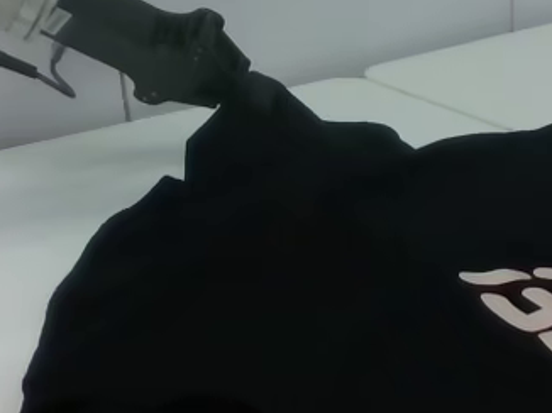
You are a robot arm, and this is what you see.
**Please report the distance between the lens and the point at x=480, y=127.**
709 mm

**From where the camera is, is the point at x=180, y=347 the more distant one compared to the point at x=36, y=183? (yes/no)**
no

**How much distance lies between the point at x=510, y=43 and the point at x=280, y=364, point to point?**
574 mm

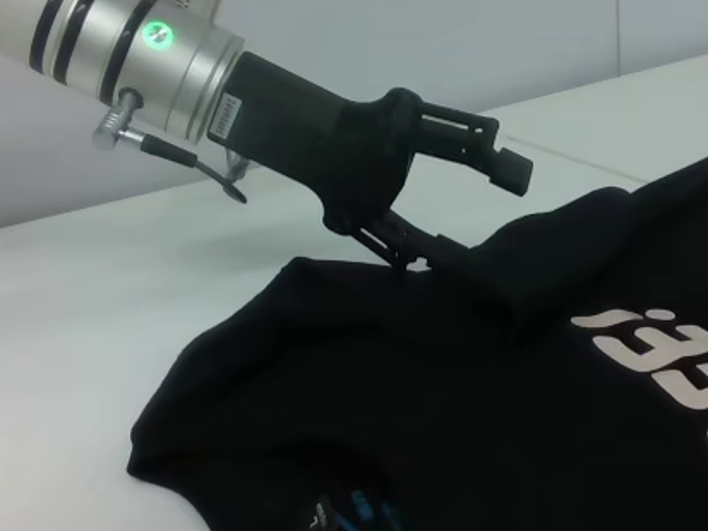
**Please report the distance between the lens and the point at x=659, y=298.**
499 mm

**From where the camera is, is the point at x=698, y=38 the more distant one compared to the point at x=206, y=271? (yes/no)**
yes

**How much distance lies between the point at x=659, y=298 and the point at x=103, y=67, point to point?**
285 mm

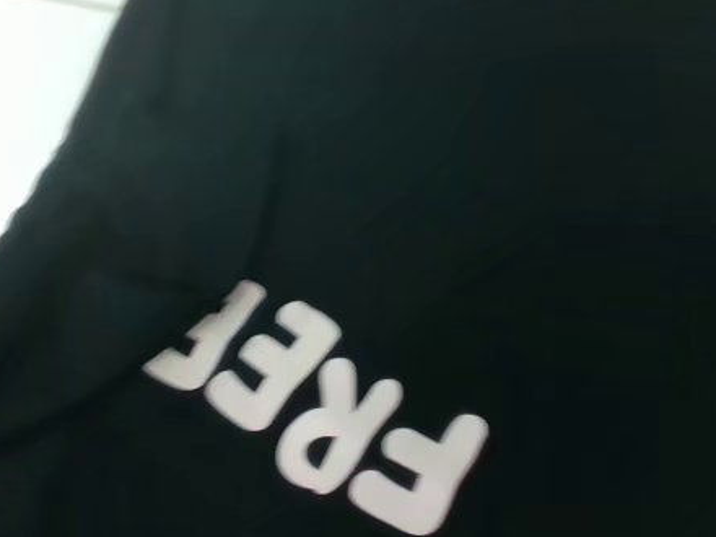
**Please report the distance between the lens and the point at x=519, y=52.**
419 mm

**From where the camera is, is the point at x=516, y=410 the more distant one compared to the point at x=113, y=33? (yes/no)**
no

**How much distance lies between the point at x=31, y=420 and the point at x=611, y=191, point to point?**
248 mm

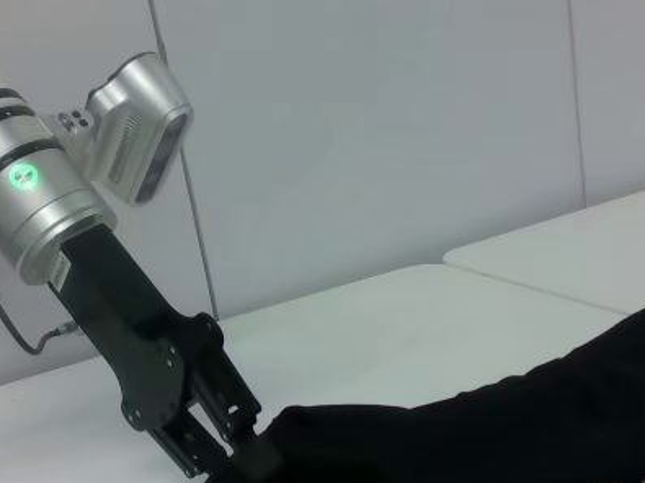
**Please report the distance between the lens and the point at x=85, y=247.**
482 mm

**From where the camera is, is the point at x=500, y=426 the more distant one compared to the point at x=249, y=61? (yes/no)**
no

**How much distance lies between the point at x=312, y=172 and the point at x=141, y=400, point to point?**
386 mm

